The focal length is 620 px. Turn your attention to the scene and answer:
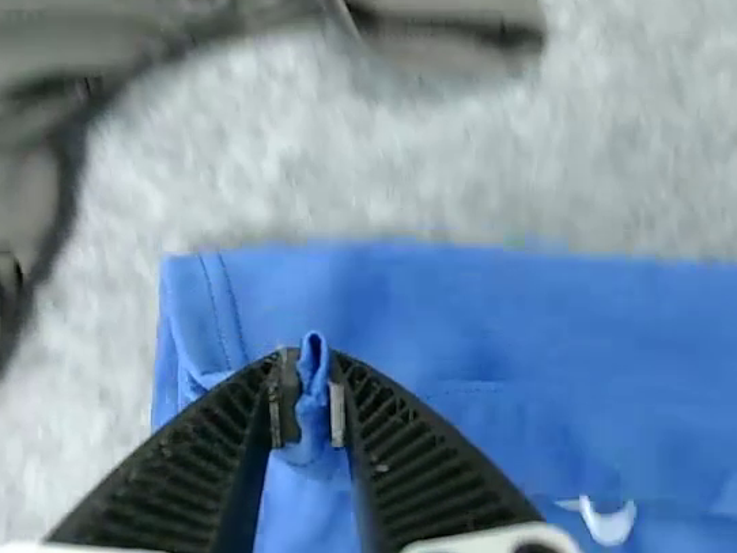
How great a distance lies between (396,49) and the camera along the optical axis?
0.209 meters

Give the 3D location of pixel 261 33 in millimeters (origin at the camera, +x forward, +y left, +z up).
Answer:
(204, 36, 81)

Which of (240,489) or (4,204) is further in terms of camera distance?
(4,204)

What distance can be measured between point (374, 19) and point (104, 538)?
6.99 inches

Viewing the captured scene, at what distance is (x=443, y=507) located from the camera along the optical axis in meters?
0.086

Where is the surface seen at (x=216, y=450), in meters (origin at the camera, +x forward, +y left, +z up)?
(0.096, 0.024, -0.027)

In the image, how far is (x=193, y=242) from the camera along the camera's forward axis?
21.5cm

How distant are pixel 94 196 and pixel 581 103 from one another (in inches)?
6.74

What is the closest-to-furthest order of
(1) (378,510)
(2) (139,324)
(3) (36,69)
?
1. (1) (378,510)
2. (3) (36,69)
3. (2) (139,324)

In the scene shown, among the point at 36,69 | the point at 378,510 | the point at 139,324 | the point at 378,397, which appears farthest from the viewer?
the point at 139,324

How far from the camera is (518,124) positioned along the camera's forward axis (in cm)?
21.6

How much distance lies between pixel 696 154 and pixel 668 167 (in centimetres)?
1.1

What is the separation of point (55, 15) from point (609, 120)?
0.617ft

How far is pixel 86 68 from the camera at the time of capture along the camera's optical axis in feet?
0.648

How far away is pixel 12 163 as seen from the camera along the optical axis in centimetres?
20.0

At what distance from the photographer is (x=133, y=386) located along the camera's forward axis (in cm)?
22.0

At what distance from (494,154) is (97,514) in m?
0.174

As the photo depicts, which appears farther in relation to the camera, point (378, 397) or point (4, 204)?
point (4, 204)

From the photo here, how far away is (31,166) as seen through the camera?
201mm

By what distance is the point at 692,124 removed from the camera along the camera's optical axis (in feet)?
0.725

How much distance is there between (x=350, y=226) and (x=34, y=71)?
0.115 meters

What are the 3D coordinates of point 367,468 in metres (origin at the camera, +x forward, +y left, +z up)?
(0.094, 0.000, -0.029)

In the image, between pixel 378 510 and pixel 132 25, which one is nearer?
pixel 378 510
